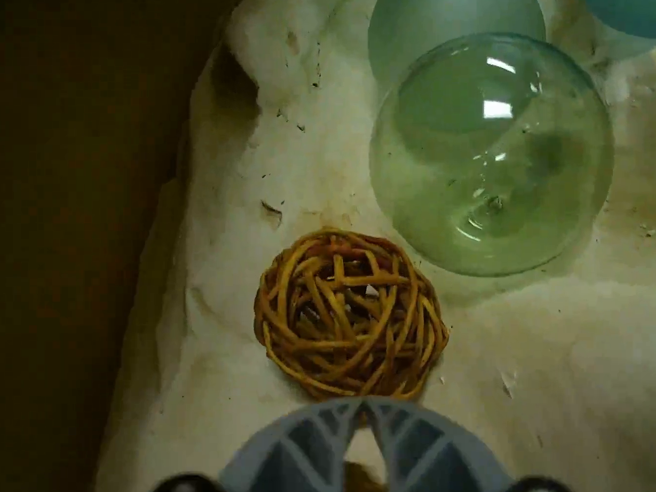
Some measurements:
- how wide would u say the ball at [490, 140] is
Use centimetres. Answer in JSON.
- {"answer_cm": 10.0}
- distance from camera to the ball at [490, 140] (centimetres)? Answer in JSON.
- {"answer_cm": 18.2}
